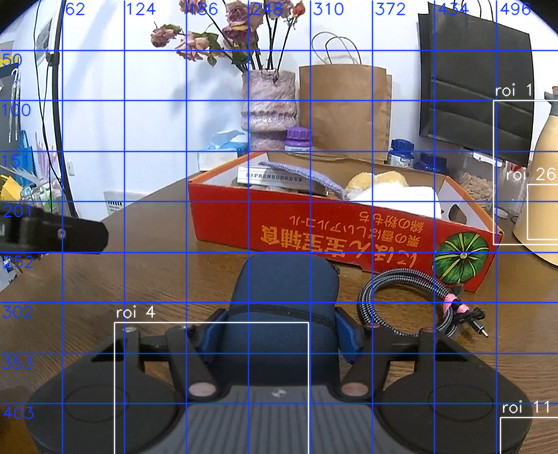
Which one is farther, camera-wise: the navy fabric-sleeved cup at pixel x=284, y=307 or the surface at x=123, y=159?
The surface at x=123, y=159.
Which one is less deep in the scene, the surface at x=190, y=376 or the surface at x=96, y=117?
The surface at x=190, y=376.
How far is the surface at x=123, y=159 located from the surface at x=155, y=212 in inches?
About 30.1 in.
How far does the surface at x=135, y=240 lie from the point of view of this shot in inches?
About 11.8 in.
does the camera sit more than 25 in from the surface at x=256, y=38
No.
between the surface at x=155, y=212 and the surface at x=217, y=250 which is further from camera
The surface at x=155, y=212.
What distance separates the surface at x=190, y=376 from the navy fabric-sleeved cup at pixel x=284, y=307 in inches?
About 2.7 in.
